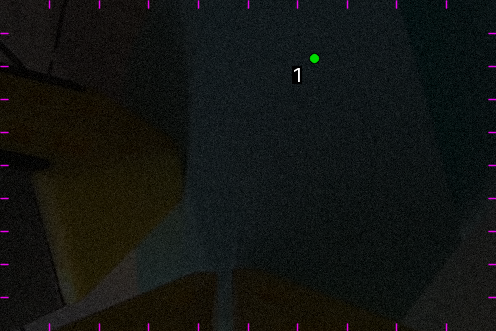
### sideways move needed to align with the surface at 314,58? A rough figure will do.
Right: 17 mm.

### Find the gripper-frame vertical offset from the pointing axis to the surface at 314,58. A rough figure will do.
Up: 40 mm.

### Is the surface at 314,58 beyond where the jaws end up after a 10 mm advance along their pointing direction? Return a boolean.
True

